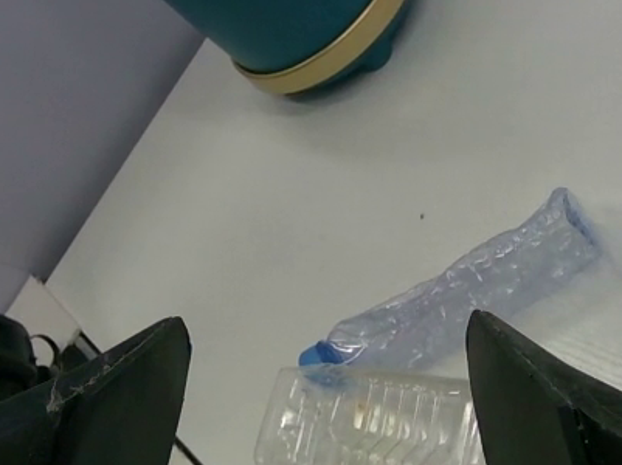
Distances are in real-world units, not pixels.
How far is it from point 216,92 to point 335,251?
1.111ft

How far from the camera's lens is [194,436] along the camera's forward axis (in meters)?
0.51

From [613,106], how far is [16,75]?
2.220 ft

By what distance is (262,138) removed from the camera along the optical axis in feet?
2.13

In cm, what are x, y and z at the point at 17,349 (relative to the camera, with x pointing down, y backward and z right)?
(10.2, -54.6, -25.5)

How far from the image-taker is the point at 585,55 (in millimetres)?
443

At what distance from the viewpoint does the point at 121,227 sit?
29.48 inches

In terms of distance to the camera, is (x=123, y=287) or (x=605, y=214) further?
(x=123, y=287)

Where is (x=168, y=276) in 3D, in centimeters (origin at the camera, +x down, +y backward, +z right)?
(4.6, -64.3, -14.7)

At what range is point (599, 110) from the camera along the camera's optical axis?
41.4 cm

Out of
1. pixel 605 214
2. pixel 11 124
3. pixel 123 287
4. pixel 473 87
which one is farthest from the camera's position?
pixel 11 124

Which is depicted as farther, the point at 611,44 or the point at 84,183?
the point at 84,183

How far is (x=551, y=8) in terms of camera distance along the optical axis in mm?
484

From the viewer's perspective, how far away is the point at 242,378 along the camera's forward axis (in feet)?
1.67

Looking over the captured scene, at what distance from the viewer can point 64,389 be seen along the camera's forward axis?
98mm

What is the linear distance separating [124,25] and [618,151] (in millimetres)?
657

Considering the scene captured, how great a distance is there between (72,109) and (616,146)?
2.207 feet

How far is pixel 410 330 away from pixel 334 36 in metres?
0.28

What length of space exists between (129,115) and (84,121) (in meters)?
0.06

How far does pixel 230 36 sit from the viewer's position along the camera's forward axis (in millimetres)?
557

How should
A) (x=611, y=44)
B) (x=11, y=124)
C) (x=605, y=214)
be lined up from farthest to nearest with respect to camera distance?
(x=11, y=124) → (x=611, y=44) → (x=605, y=214)

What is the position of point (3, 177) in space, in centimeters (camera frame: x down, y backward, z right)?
(-6.9, -79.4, -38.6)
